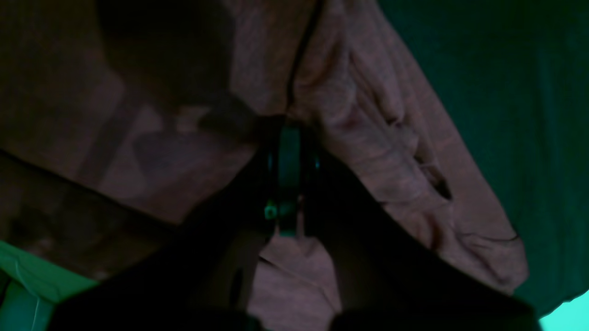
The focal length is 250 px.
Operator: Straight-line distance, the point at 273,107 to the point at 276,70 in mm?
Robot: Taking depth into account, the point at 273,107 and the point at 276,70 are 16 millimeters apart.
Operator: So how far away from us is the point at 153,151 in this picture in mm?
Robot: Looking through the camera, the point at 153,151 is about 119 millimeters away.
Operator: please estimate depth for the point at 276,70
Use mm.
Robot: The z-distance from the camera to the point at 276,70 is 106 millimeters.
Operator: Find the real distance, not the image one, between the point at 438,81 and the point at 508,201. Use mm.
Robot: A straight line from the point at 438,81 to the point at 508,201 would be 121 millimeters long.
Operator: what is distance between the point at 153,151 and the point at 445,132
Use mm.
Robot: From the point at 153,151 to the point at 445,132 it is 150 millimeters.
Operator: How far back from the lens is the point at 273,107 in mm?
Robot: The scene depth at the point at 273,107 is 113 millimeters.
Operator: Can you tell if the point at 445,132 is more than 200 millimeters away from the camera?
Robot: no
